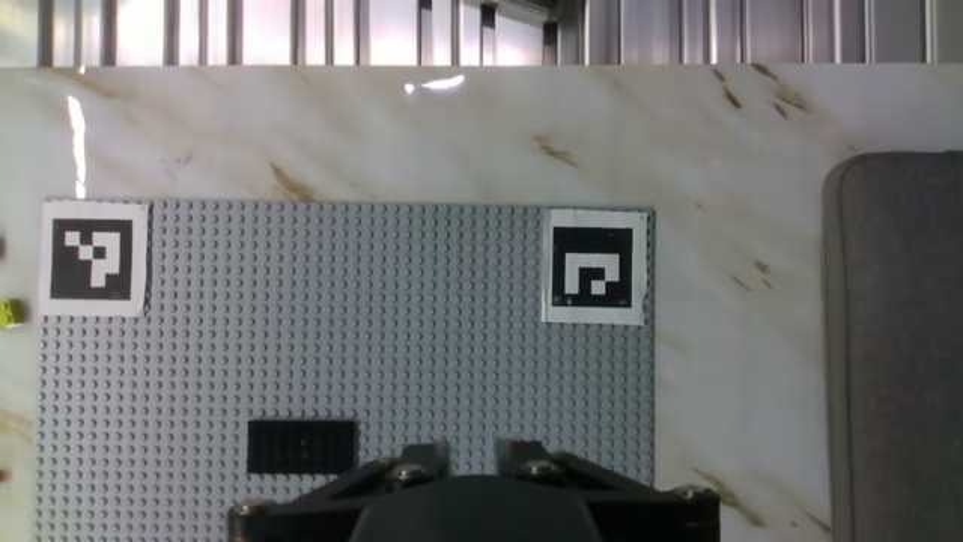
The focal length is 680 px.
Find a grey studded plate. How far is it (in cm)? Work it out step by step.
Position in the image: (339, 310)
Edges: (42, 370), (652, 370)
Size in the image = 652 - 42 = 610 px
True size ≈ 37.7 cm
Depth = focal length · true size / size in the image = 680 · 37.7 / 610 = 42.0 cm
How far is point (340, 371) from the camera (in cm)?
42.1
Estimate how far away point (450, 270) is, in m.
0.425
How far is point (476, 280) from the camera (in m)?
0.425
